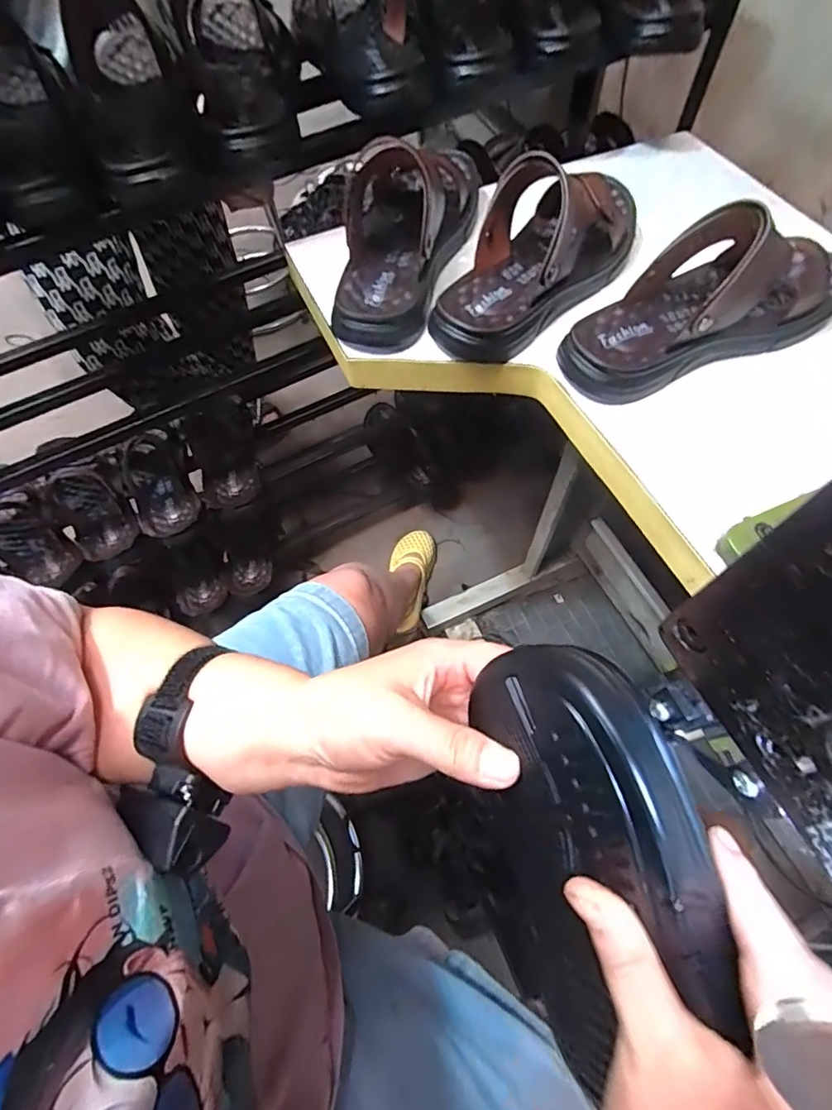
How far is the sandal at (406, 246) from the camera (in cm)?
48.9
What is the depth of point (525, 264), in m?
0.413
